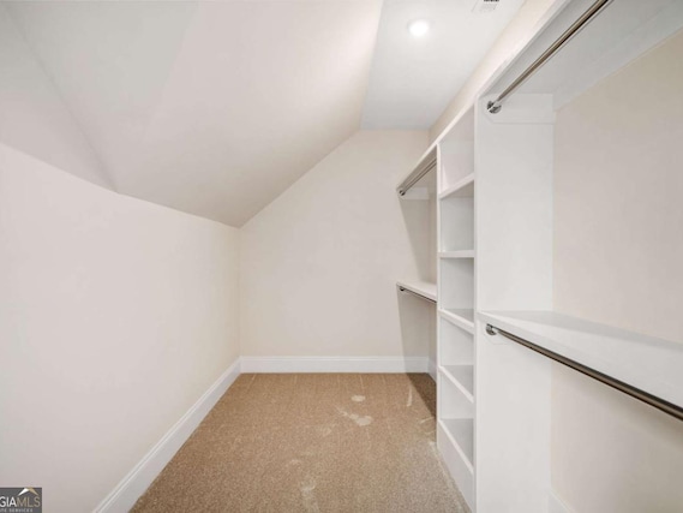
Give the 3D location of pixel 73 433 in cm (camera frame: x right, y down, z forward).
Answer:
(-87, 58, 118)

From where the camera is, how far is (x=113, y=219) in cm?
139

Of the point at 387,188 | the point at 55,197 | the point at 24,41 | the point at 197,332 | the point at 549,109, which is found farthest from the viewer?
the point at 387,188

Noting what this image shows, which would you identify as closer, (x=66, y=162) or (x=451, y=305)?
(x=66, y=162)

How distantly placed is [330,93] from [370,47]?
0.32 metres

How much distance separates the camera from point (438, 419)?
189 centimetres

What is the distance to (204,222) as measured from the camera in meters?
2.40

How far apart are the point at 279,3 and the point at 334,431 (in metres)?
2.13

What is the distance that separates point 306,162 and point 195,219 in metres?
1.09

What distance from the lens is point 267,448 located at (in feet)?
6.46

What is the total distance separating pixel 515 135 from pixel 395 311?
212cm

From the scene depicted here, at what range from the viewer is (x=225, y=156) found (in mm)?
1817

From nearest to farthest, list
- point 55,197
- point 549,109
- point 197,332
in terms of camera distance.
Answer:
point 55,197 → point 549,109 → point 197,332

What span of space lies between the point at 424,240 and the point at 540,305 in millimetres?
1870

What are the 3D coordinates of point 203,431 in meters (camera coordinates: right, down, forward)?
(-0.83, 1.06, 2.17)

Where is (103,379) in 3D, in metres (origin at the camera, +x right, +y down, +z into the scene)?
(-0.88, 0.45, 1.34)

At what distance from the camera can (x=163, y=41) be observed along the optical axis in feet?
3.26

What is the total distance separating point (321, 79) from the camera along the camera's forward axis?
181cm

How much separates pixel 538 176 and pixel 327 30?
41.3 inches

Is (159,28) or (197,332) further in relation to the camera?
(197,332)

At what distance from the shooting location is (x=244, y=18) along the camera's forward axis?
3.67 ft

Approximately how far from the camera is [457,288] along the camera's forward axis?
1830 mm
